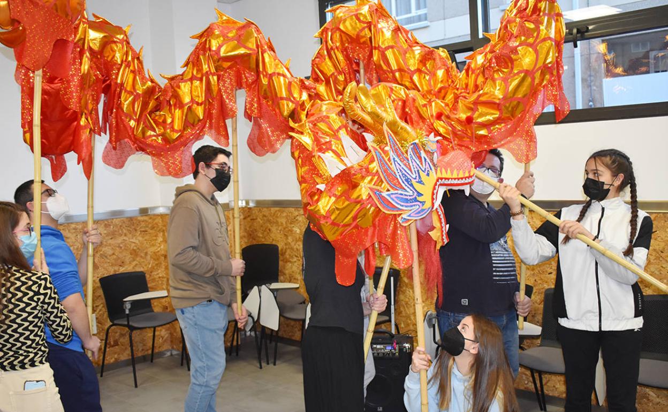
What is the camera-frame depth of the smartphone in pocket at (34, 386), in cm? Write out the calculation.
Edges: (23, 385), (45, 385)
True span across the view ≈ 8.3 cm
Apparent span = 45 - 23 = 22 px
Focal length ≈ 660 px
Distance from the camera = focal length * true span / apparent span = 660 * 8.3 / 22 = 249.0 cm
